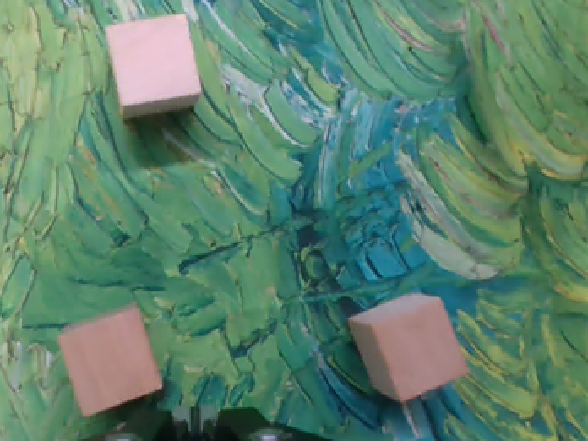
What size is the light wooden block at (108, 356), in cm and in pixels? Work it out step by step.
True size ~ 3.1 cm
Edges: (96, 319), (124, 403)
Apparent size = sqrt((124 - 96)**2 + (403 - 319)**2) = 89 px
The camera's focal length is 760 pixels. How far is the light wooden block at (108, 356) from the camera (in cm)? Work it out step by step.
Depth = focal length * true size / apparent size = 760 * 3.1 / 89 = 26.5 cm
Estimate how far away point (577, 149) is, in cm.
32.5
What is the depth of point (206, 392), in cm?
30.4
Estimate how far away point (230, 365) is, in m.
0.305
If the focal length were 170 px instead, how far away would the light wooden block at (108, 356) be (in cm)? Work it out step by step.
Depth = focal length * true size / apparent size = 170 * 3.1 / 89 = 5.9 cm
